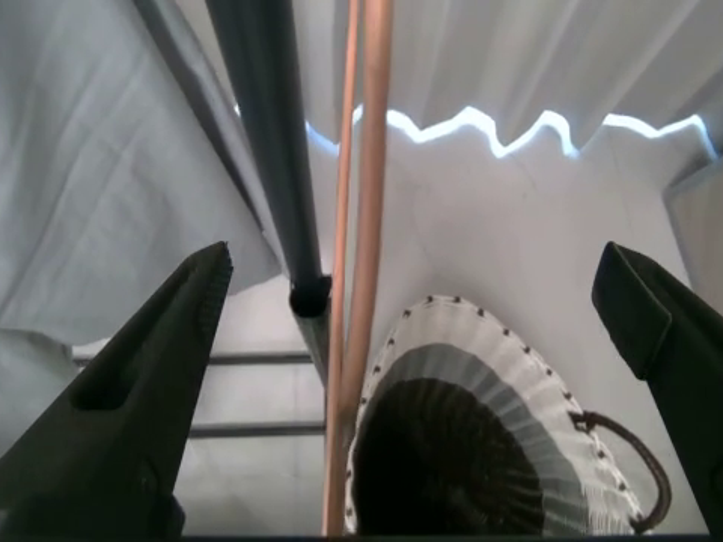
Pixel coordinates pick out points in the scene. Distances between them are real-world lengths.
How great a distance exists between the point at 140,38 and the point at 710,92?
132.5 centimetres

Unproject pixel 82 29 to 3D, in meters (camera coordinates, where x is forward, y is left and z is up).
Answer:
(0.279, 0.158, 0.137)

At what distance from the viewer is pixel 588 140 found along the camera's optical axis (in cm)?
120.9

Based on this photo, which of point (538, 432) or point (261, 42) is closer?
point (261, 42)

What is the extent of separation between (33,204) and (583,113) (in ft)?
3.861

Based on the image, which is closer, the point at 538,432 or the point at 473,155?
the point at 538,432

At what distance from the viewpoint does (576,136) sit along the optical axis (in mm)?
1228

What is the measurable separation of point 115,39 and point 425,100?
2.911 feet

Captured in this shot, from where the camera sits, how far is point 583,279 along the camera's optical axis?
1.149m

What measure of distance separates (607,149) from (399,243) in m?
0.623

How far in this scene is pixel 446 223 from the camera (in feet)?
3.818

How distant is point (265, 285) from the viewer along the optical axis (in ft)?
3.583

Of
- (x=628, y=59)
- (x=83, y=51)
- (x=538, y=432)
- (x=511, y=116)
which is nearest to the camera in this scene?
(x=83, y=51)

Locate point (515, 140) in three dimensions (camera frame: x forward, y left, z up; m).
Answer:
(1.235, -0.397, 0.335)

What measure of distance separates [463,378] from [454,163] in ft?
1.912

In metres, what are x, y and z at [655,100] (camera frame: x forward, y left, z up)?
(1.154, -0.720, 0.418)

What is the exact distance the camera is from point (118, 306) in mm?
471

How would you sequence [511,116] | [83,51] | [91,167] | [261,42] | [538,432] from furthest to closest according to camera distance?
[511,116]
[538,432]
[91,167]
[83,51]
[261,42]

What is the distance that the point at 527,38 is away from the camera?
3.081ft

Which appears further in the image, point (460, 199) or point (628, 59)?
point (460, 199)

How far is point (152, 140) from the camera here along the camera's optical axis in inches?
14.75

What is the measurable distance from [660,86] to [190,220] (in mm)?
1136

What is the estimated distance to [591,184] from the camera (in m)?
1.223
